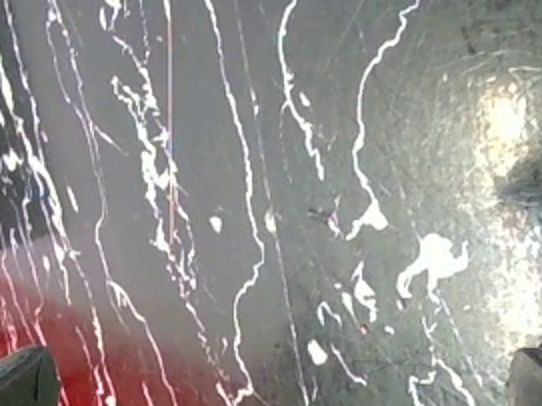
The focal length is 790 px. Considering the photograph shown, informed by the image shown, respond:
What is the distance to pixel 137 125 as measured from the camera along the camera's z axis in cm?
24.8

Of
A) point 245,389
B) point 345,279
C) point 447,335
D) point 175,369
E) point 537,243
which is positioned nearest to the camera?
point 537,243

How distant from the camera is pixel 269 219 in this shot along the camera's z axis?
203 mm

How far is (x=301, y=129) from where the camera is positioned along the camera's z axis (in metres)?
0.184

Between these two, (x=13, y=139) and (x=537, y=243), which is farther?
(x=13, y=139)

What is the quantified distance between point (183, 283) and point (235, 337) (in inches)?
1.12

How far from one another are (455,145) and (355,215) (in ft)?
0.115

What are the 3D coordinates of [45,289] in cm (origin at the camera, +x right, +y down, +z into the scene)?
(-10.5, 4.0, 36.4)

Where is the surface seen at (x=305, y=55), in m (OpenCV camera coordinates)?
(0.008, -0.032, 0.176)

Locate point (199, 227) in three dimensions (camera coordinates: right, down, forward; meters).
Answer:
(-0.021, 0.007, 0.233)

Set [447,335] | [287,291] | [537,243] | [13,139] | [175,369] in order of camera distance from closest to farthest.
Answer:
[537,243]
[447,335]
[287,291]
[175,369]
[13,139]

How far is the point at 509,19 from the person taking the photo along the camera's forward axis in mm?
132

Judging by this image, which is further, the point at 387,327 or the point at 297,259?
the point at 297,259

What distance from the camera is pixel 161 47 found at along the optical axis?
0.224m

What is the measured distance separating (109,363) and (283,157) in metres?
0.170

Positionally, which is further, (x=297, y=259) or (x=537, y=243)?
(x=297, y=259)

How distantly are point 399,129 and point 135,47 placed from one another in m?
0.106

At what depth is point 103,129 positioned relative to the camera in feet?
0.876

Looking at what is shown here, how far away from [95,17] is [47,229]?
0.119 m

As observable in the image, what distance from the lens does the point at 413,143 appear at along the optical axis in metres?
0.156

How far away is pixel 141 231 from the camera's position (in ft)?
0.872

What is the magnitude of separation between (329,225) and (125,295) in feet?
0.427

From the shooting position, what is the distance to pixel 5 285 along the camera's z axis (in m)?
0.417
